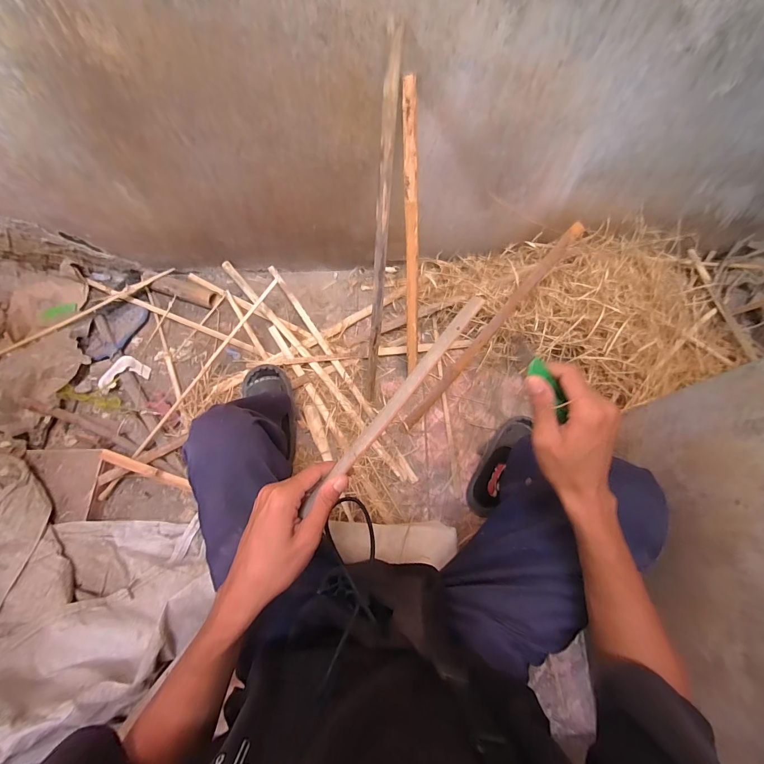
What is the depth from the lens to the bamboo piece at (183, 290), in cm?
115.4
